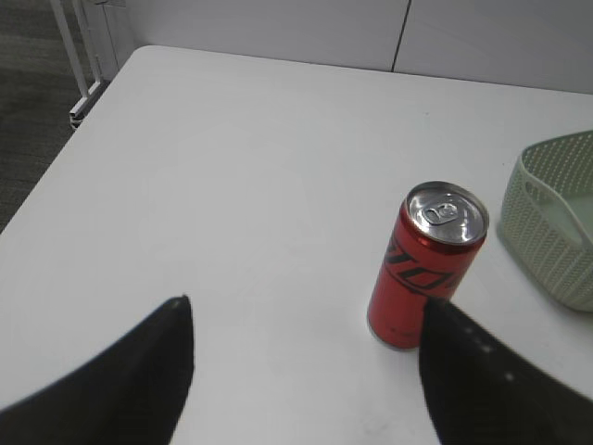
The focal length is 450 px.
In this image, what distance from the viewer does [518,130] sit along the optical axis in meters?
0.547

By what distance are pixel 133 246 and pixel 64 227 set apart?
0.071 m

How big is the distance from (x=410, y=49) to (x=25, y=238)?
0.521 meters

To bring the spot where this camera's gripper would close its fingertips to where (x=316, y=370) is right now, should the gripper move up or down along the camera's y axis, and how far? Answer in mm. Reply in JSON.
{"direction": "down", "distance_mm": 90}

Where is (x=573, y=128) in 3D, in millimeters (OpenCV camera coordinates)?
(334, -96, 557)

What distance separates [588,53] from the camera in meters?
0.601

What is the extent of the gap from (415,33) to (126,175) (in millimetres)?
417

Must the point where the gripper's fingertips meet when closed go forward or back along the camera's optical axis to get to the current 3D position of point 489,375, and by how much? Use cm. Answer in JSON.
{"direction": "back", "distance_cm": 3.8}

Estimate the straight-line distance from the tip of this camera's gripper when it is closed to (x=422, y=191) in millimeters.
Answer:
190

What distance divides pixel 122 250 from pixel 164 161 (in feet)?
0.398

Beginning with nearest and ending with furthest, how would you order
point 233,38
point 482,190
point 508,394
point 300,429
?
point 508,394
point 300,429
point 482,190
point 233,38

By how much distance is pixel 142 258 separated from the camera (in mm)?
406

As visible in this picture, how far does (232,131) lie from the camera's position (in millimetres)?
531

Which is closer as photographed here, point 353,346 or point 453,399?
point 453,399

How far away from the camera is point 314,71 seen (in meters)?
0.621

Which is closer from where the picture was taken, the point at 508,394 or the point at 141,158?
the point at 508,394

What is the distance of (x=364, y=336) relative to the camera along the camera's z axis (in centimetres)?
36.2

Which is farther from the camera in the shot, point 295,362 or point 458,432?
point 295,362

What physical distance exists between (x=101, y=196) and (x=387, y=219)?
0.285 meters

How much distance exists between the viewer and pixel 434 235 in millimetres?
268

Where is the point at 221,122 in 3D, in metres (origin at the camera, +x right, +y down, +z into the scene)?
(-0.089, -0.100, 0.541)

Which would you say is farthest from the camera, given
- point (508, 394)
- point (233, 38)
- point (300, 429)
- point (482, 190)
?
point (233, 38)

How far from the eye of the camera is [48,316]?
0.365 metres

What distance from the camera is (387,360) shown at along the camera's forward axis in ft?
1.145

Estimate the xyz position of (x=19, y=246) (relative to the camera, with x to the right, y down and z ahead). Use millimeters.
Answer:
(-248, 35, 412)

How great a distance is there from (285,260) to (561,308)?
0.240 meters

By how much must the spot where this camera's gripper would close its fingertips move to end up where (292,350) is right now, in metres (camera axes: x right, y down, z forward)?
(-0.006, 0.079, 0.232)
